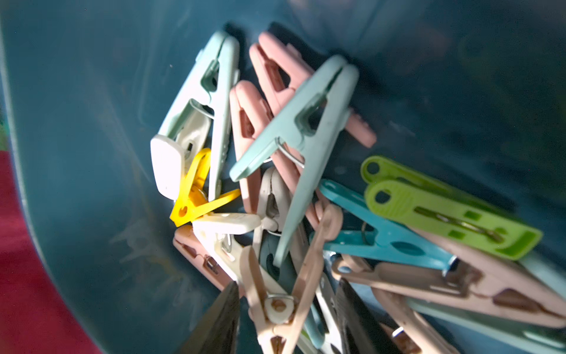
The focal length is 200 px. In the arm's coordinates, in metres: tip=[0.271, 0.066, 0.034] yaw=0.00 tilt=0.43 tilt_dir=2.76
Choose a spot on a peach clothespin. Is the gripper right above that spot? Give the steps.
Peach clothespin: pixel (279, 306)
Going straight down, the gripper lands at: (287, 291)
Offset right in the image ≈ -0.001 m
Offset up in the image ≈ -0.001 m
Image right, in the arm's axes = (cos(yaw), sin(yaw)) = (cos(0.00), sin(0.00)) = (1.000, 0.000)
Image up, in the arm's axes = (-sin(yaw), cos(yaw)) = (0.000, 1.000)
Move = offset right × image right + offset up × image up = -0.001 × (1.000, 0.000) + (-0.001) × (0.000, 1.000) = (-0.001, -0.001) m
New position = tip + move = (0.271, 0.066) + (-0.001, -0.001) = (0.270, 0.065) m
Distance to move = √((-0.001)² + (-0.001)²) = 0.001 m
Lined up (within 0.02 m)? 0.001 < 0.02, so yes
